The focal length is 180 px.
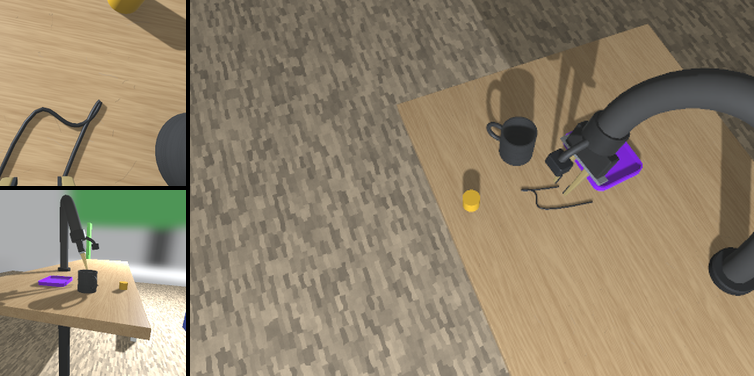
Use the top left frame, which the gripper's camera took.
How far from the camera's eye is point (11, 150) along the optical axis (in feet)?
0.434

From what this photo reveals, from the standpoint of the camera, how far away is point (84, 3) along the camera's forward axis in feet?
0.579

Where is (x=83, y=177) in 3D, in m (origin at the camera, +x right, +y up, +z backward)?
(-0.008, -0.068, -0.147)

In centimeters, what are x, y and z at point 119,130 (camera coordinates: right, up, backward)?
(2.1, -3.2, -16.3)

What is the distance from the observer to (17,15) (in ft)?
0.512

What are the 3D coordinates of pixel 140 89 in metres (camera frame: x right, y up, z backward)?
(0.040, 0.003, -0.175)

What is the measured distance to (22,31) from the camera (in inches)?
6.09

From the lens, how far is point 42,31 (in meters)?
0.160

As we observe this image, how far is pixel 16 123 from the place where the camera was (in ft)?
0.458

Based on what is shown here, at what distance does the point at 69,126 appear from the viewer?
0.496 feet

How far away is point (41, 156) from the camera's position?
141 millimetres

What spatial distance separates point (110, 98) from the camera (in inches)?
6.53
